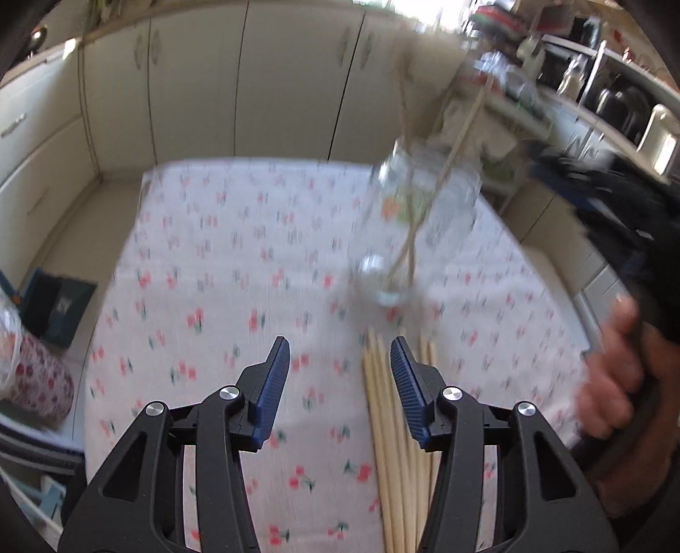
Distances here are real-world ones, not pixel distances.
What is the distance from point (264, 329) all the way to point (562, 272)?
0.964 m

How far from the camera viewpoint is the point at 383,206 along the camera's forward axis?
0.167m

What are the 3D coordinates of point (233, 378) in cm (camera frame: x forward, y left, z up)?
(15.7, 7.0, -6.8)

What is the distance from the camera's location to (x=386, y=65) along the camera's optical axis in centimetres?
65.5

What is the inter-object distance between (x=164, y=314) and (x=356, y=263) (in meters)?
0.170

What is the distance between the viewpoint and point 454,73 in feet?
1.878

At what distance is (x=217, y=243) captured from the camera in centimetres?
22.6

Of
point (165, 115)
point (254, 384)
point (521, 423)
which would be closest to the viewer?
point (521, 423)

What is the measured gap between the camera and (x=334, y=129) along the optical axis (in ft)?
2.808

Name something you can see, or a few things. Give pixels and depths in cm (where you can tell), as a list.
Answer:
- cherry-print cloth (221, 264): 21.3 cm
- rest bundled (389, 425): 15.7 cm
- clear glass jar (419, 221)

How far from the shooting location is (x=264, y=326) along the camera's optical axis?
18.8cm

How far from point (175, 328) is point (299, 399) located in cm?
10.5

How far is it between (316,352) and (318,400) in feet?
0.117

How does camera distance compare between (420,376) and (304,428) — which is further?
(304,428)

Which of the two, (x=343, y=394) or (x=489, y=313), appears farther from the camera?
(x=489, y=313)

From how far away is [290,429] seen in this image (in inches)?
5.71

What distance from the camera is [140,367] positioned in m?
0.139

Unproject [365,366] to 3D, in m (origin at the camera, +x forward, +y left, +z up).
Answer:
(0.185, -0.020, -0.066)
